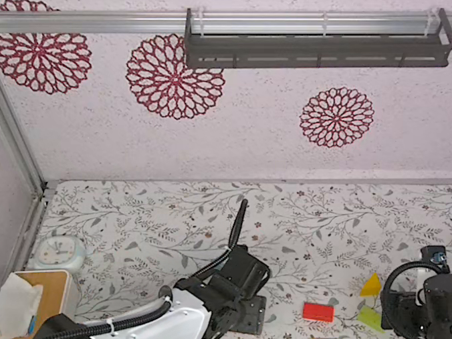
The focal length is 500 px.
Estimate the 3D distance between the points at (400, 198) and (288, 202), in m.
0.272
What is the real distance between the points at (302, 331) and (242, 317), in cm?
22.0
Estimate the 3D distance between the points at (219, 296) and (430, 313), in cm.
29.2
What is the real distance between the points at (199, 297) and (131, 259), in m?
0.482
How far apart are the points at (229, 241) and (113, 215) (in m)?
0.494
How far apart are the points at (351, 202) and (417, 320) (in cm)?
49.6
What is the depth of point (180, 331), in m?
0.609
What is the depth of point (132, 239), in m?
1.134
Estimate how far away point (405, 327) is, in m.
0.786
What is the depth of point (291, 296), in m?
1.031
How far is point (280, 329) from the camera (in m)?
0.986
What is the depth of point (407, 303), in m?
0.776
